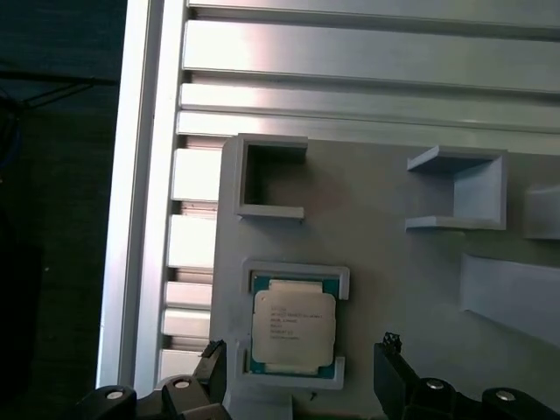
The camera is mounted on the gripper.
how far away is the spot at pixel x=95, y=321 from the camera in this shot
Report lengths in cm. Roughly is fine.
approx. 103 centimetres
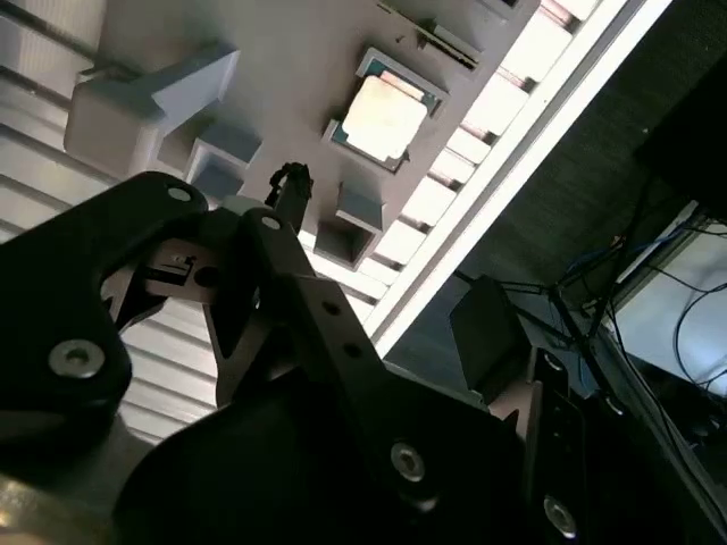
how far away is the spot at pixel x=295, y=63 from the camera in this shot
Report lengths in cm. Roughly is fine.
approx. 26 centimetres
